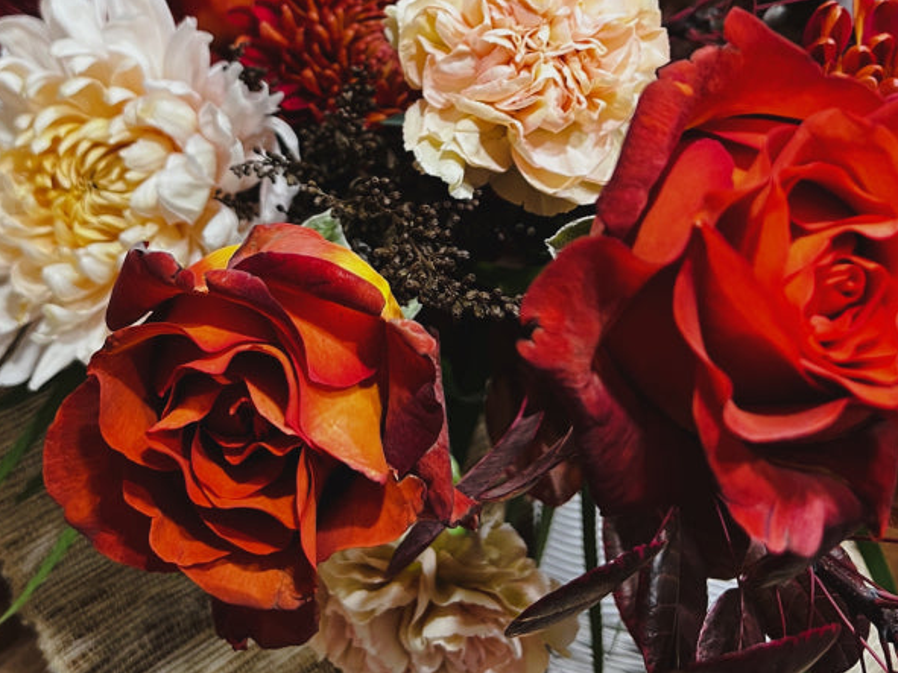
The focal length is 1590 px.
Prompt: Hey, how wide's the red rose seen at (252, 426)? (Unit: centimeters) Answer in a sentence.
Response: That'd be about 7.8 cm.

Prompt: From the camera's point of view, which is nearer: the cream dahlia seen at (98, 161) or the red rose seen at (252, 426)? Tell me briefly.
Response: the red rose

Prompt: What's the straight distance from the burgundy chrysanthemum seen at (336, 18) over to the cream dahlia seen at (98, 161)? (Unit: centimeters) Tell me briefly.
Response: Just about 7.0 cm.

